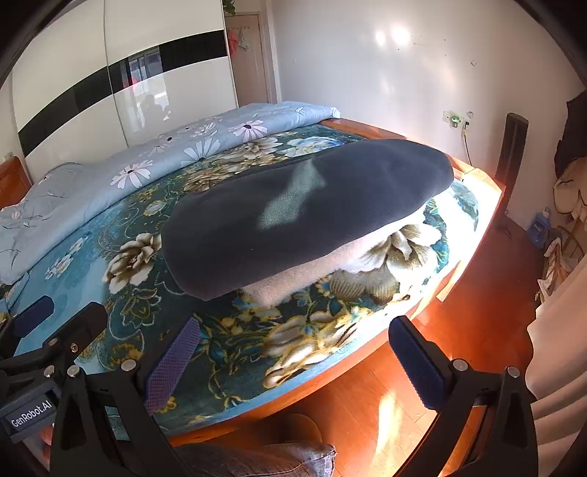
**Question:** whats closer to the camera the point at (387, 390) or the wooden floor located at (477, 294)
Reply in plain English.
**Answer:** The nearer one is the point at (387, 390).

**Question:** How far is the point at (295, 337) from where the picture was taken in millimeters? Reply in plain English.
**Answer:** Looks like 239 mm.

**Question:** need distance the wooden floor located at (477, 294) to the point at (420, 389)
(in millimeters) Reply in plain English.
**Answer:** About 989 mm.

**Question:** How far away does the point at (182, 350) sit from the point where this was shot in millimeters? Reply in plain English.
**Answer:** I'd say 86 mm.

